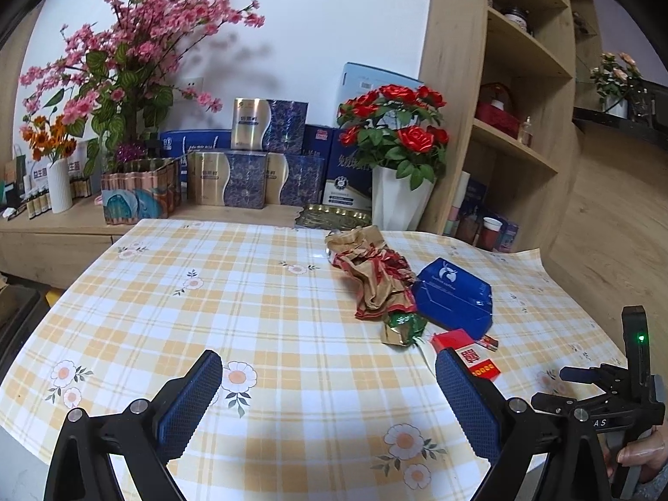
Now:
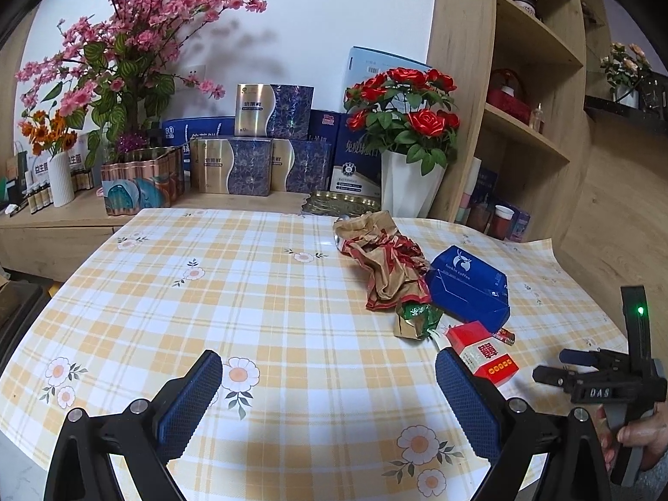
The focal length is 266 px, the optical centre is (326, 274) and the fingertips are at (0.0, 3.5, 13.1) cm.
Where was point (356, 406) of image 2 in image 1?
[346, 406]
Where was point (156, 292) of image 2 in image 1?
[158, 300]
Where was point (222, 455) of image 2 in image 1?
[222, 450]
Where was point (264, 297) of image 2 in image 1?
[260, 306]
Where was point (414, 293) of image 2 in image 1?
[400, 303]
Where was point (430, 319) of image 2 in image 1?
[415, 327]
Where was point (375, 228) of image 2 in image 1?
[364, 242]
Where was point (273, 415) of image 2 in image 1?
[270, 413]
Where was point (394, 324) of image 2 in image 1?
[382, 331]
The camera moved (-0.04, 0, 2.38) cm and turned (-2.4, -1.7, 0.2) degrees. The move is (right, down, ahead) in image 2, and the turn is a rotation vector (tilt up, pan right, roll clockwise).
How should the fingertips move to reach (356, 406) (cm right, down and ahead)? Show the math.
Match in image 1: (346, 406)
Lens distortion: small
With the camera's turn undone = (346, 406) rotated by (2.4, 1.7, -0.2) degrees = (354, 393)
Shift in y = 393 − 406 = -13 px
Pixels from centre = 393 − 274 = 119 px
Depth = (focal length × move down − pixels from centre × move ahead) / shift = (266 × 0 − 119 × 2.38) / (-13) = (0 − 283.22) / (-13) = -283.22 / (-13) = 21.8 cm
Right of the camera ≈ 2.7 cm
Down from the camera ≈ 12.0 cm
From the fingertips = (right, down, depth) − fingertips = (2.7, 12.0, 21.8) − (0.0, 3.5, 13.1) = (2.7, 8.5, 8.7) cm
Between the fingers? no
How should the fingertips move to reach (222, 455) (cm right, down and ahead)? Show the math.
Match in image 1: (222, 450)
Lens distortion: too large to triangulate
Estimated depth ≈ 15.5 cm
Right of the camera ≈ -8.0 cm
Down from the camera ≈ 13.8 cm
From the fingertips = (right, down, depth) − fingertips = (-8.0, 13.8, 15.5) − (0.0, 3.5, 13.1) = (-8.0, 10.3, 2.4) cm
Between the fingers? no
